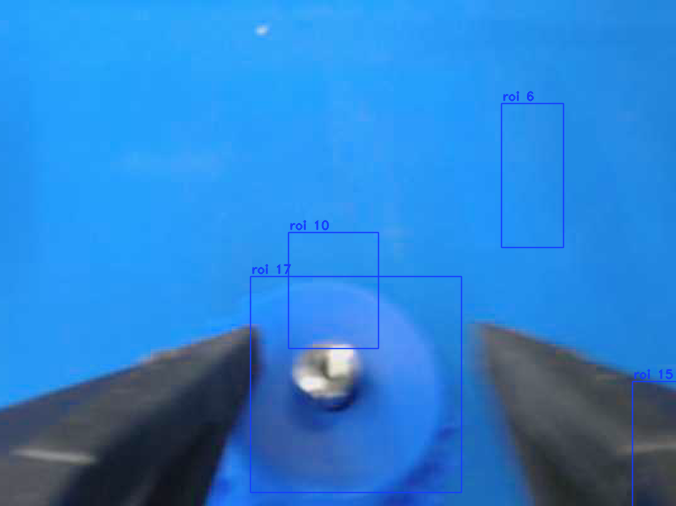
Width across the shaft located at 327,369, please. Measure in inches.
It's about 0.5 inches across.

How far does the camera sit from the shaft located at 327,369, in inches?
The depth is 6.4 inches.

